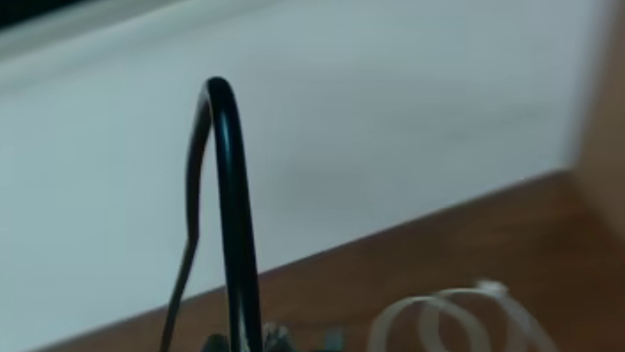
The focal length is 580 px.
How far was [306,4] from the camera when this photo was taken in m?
0.478

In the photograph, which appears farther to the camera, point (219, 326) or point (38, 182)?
point (219, 326)

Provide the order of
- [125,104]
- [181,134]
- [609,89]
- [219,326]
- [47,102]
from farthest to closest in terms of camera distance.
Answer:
[219,326], [609,89], [181,134], [125,104], [47,102]

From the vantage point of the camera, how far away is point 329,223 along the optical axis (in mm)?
684

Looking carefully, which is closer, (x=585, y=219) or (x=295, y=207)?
(x=295, y=207)

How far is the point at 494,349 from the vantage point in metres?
0.625

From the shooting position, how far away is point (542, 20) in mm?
587

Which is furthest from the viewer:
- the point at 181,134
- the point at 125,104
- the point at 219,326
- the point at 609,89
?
the point at 219,326

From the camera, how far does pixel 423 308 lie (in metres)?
0.664

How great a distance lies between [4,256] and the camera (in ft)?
1.763

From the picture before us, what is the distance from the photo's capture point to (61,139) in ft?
1.555

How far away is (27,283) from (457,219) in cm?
50.7

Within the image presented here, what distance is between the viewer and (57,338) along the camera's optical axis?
2.149ft

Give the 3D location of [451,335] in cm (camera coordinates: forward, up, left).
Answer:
(64.0, -17.1, -14.7)

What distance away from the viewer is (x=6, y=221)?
51.0 cm

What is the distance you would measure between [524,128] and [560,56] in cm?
9.6

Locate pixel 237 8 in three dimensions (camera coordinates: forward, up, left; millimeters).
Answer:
(460, 134, 61)

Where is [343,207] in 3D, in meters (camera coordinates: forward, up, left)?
(0.675, -0.036, -0.034)

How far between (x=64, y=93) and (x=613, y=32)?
51.6 centimetres

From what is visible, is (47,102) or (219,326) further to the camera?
(219,326)

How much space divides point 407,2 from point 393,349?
0.358m

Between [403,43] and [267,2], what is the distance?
5.62 inches

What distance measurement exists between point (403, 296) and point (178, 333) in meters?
0.269
